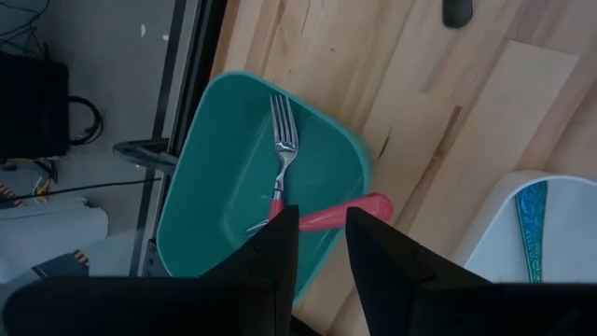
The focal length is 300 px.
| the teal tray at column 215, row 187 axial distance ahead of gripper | 7.3in |
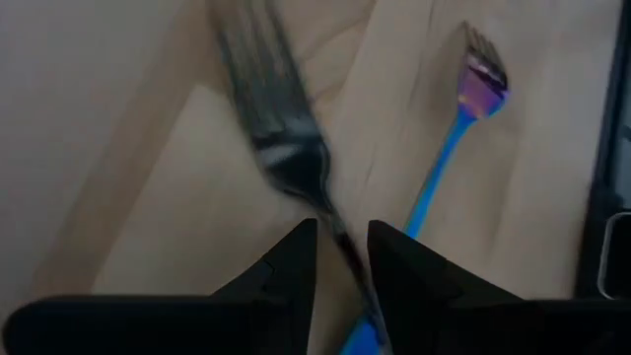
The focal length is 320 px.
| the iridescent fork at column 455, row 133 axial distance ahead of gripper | 1.6in |
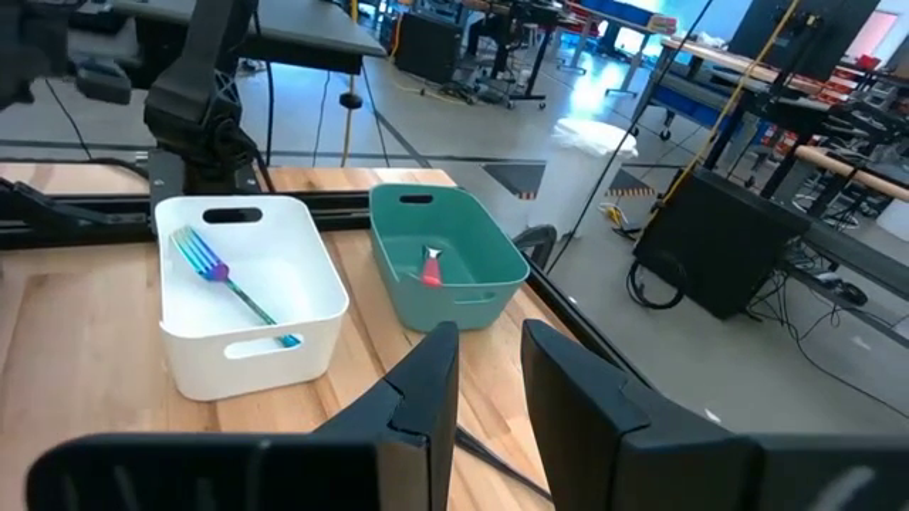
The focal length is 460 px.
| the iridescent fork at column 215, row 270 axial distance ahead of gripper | 12.7in |
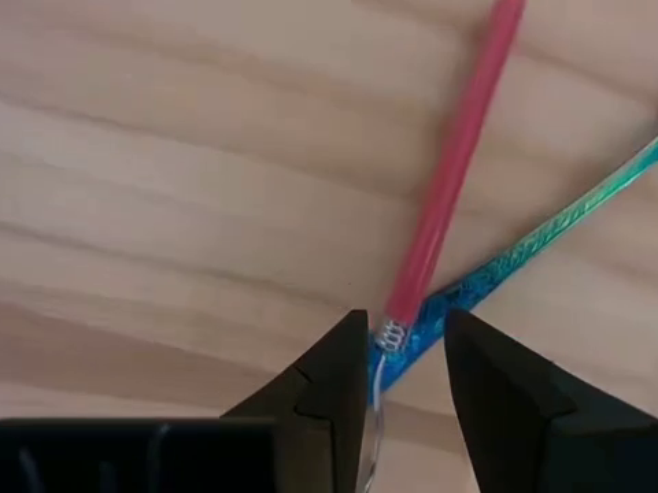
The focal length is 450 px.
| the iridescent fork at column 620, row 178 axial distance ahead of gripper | 1.5in |
